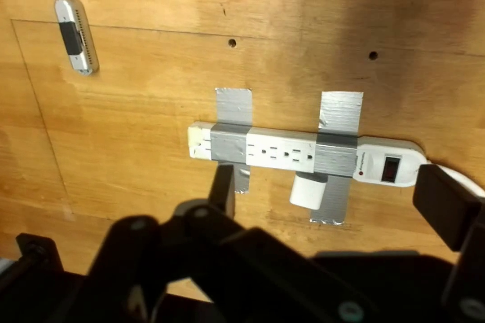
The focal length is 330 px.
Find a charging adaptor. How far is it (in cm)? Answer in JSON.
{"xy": [306, 190], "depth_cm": 41.9}
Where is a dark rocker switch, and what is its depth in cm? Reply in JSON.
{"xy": [391, 168], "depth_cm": 37.4}
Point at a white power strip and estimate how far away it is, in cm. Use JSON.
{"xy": [279, 150], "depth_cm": 40.1}
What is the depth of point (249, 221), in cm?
49.5
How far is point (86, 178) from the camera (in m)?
0.531
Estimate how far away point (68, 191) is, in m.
0.553
